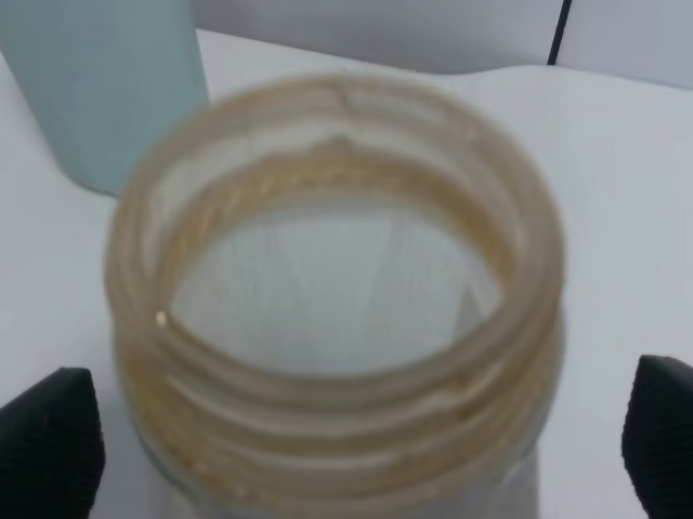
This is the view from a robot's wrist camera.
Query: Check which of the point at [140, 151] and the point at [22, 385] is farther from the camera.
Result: the point at [140, 151]
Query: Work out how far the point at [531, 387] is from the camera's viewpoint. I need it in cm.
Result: roughly 23.6 cm
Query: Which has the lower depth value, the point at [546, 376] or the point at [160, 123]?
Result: the point at [546, 376]
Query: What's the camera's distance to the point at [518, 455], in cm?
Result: roughly 21.8 cm
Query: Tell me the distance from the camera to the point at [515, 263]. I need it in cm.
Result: roughly 26.8 cm
